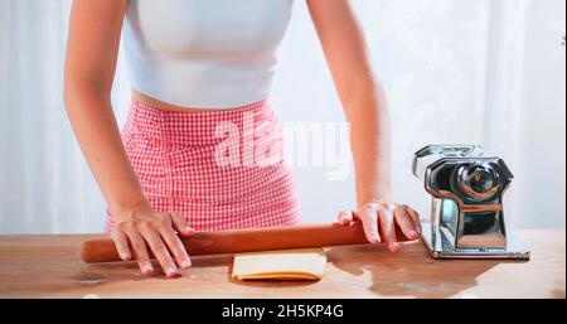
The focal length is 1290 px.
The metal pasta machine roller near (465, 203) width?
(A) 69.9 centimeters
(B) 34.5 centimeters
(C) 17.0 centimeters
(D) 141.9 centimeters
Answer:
C
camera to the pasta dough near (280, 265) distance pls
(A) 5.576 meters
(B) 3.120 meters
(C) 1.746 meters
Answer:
C
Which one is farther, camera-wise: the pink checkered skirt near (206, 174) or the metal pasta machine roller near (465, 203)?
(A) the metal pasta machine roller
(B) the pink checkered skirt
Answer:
B
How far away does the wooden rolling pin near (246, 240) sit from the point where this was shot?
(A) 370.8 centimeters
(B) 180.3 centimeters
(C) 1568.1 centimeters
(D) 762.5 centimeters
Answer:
B
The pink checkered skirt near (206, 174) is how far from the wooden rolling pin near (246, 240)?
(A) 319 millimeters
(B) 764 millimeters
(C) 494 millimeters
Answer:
A
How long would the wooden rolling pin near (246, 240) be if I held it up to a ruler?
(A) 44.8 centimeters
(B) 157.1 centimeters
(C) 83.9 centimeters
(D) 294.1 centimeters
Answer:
A
